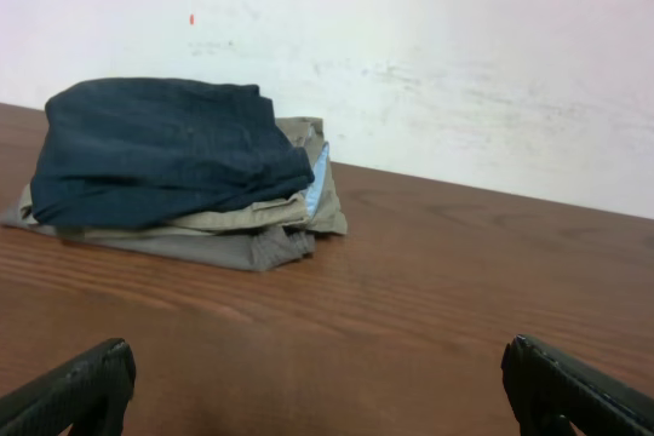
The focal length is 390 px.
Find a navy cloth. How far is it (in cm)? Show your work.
Position in the image: (167, 149)
Endpoints: (41, 153), (305, 153)
Apparent size = 305 - 41 = 264 px
Physical size ~ 24.2 cm
Distance from the camera = focal length * physical size / apparent size = 390 * 24.2 / 264 = 35.8 cm
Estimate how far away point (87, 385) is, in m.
0.077
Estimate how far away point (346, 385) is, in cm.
28.2
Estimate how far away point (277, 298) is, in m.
0.345
